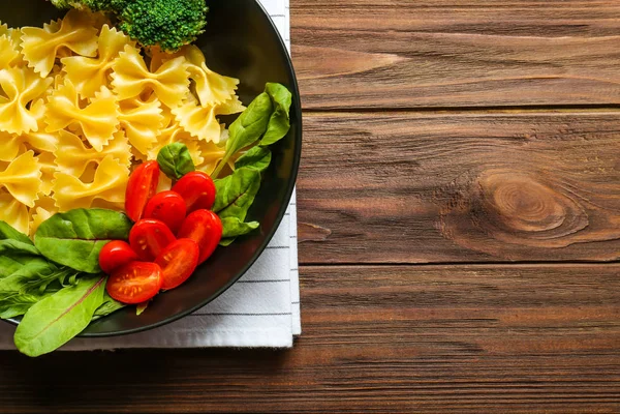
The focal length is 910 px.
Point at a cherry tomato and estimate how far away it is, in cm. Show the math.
Location: (141, 188)
Edge pixels: (130, 217), (151, 161)
Span in pixels = √((151 − 130)² + (217 − 161)²) = 60 px
True span ≈ 3.1 cm
Distance from the camera = focal length × true span ÷ span in pixels = 910 × 3.1 ÷ 60 = 47.0 cm
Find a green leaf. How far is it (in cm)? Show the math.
Location: (81, 236)
Edge pixels: (37, 247), (131, 224)
Span in pixels = √((131 − 37)² + (247 − 224)²) = 97 px
True span ≈ 5.1 cm
Distance from the camera = focal length × true span ÷ span in pixels = 910 × 5.1 ÷ 97 = 47.8 cm
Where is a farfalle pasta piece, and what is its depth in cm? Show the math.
Location: (58, 40)
Edge pixels: (23, 54), (94, 27)
Span in pixels = √((94 − 23)² + (54 − 27)²) = 76 px
True span ≈ 4.2 cm
Distance from the camera = focal length × true span ÷ span in pixels = 910 × 4.2 ÷ 76 = 50.3 cm
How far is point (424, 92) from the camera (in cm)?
54.5
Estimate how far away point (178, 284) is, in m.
0.48
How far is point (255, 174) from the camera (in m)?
0.48
